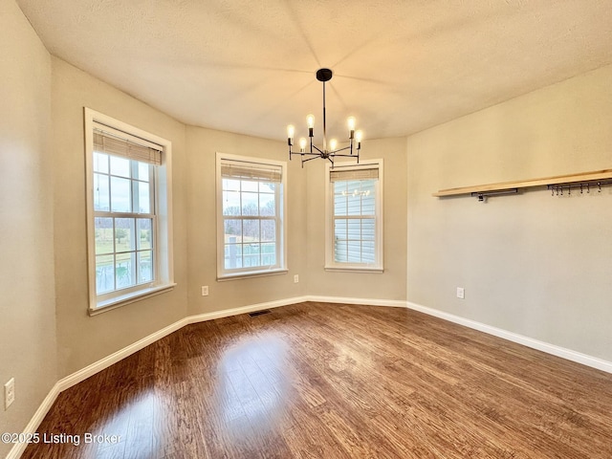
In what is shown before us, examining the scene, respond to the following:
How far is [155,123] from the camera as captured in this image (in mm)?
2738

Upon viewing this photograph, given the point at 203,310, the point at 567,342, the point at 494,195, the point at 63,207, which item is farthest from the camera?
the point at 203,310

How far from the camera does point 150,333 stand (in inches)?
106

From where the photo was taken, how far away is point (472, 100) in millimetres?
2680

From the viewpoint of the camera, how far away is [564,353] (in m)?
2.33

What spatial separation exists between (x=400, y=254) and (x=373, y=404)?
7.90 feet

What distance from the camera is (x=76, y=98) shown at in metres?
2.01

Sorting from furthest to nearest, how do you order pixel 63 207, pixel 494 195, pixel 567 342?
pixel 494 195, pixel 567 342, pixel 63 207

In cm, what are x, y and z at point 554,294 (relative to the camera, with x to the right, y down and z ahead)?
(232, 60, 240)

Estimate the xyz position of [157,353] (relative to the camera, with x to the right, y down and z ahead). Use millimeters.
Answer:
(-1433, 1193, 2471)

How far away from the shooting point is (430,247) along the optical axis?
349 cm

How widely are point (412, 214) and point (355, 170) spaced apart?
107cm

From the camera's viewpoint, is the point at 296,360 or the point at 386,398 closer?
the point at 386,398

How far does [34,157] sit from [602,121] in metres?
4.24

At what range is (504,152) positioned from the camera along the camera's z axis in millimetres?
2725

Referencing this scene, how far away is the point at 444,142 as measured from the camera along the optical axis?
329 centimetres

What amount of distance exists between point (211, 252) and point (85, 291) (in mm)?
1414

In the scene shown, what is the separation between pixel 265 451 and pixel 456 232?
2990 millimetres

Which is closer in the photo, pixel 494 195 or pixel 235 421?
pixel 235 421

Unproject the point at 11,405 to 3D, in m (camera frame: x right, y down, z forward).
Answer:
(-1.55, 0.93, 1.35)

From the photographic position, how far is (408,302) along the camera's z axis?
3781 millimetres

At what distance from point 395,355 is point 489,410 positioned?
816 mm

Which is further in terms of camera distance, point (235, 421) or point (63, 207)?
point (63, 207)
